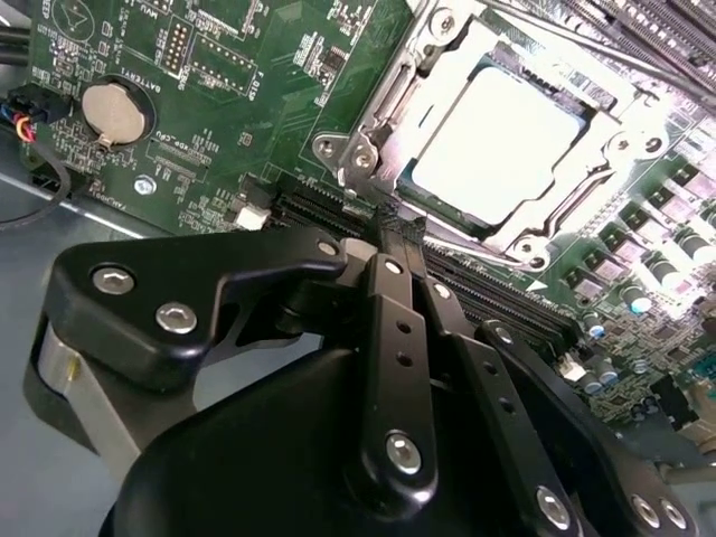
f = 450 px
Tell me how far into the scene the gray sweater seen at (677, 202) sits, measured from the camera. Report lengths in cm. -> No gray sweater visible
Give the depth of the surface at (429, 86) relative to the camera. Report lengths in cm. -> 13.2
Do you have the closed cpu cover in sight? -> Yes
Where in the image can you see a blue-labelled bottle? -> Blue-labelled bottle not found
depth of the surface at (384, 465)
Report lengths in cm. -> 5.9
